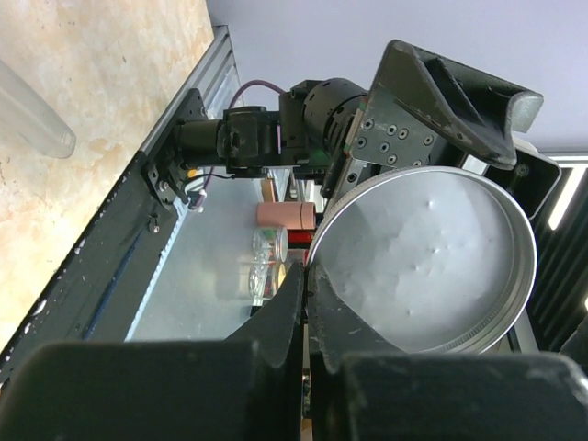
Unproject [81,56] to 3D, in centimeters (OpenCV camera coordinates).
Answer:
(-19.2, -14.8, 36.3)

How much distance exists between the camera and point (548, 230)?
377.5 cm

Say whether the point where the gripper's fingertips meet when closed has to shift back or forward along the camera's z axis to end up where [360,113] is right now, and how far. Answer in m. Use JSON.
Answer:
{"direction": "forward", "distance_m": 0.052}

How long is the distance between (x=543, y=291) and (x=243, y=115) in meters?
4.351

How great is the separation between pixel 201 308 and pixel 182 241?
0.132 m

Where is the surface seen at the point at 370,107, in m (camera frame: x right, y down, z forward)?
(0.038, -0.056, 0.195)

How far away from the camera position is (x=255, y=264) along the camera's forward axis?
3.114 feet

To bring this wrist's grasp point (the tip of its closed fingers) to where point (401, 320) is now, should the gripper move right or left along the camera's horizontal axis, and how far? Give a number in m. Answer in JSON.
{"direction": "right", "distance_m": 0.040}

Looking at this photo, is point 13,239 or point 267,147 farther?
point 267,147

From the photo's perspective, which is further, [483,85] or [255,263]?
[255,263]

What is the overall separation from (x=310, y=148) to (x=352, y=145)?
0.141 m

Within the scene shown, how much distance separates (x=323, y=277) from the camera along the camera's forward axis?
126mm

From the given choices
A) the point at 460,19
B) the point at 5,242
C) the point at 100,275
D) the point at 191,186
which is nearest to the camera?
the point at 5,242

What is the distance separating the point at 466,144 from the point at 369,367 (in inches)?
4.71

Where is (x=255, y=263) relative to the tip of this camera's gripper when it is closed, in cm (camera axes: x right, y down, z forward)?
(-9.5, 8.2, 80.1)

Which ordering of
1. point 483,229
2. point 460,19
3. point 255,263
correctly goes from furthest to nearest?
point 255,263 → point 460,19 → point 483,229

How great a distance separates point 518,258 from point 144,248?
403 mm

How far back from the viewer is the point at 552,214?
12.137 ft

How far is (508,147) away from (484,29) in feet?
2.222

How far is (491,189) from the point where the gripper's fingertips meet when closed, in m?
0.077

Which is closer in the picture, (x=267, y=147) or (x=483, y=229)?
(x=483, y=229)

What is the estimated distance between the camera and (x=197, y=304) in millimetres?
617

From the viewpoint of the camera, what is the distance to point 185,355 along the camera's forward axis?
0.110 ft

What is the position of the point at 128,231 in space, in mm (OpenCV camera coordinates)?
(-178, 11, 432)

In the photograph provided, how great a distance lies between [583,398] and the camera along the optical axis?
3.0cm

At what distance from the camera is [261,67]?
2.577 ft

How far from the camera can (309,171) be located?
352 millimetres
